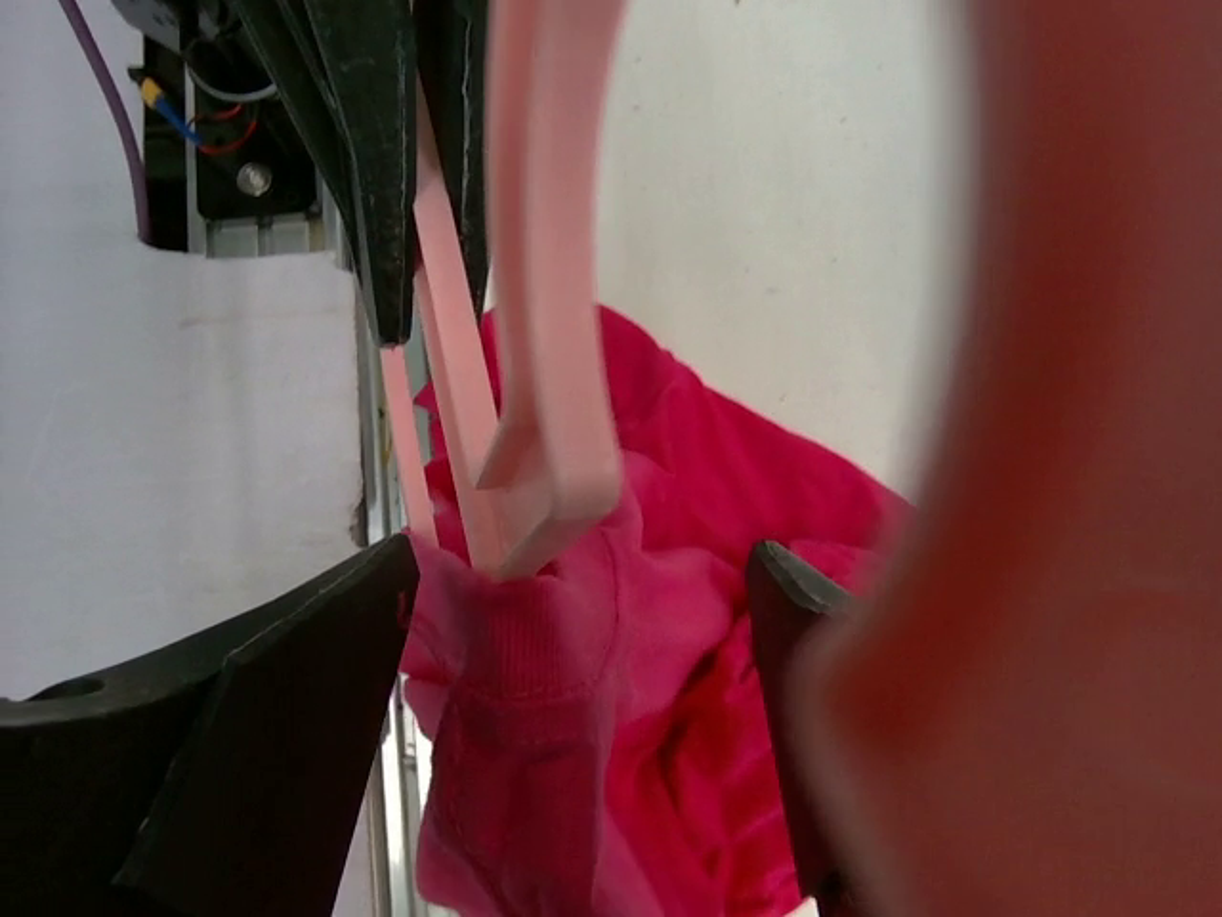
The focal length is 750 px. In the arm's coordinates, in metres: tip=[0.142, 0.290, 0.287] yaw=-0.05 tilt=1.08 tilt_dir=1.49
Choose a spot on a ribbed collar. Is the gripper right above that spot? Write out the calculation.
Ribbed collar: pixel (554, 631)
Spot straight below the gripper: (579, 553)
Error right in the picture ≈ -0.004 m
Error up in the picture ≈ -0.015 m
Picture right, in the arm's axes = (cos(yaw), sin(yaw)) = (cos(-0.05), sin(-0.05)) = (0.999, -0.050)
Picture up, in the arm's axes = (-sin(yaw), cos(yaw)) = (0.050, 0.999)
Move = error right × picture right + error up × picture up = -0.004 × (0.999, -0.050) + (-0.015) × (0.050, 0.999) = (-0.005, -0.015) m
Target = tip + move = (0.142, 0.290) + (-0.005, -0.015) = (0.137, 0.275) m
Length of the move = √((-0.005)² + (-0.015)²) = 0.016 m
Lined up (within 0.02 m)? 0.016 < 0.02, so yes
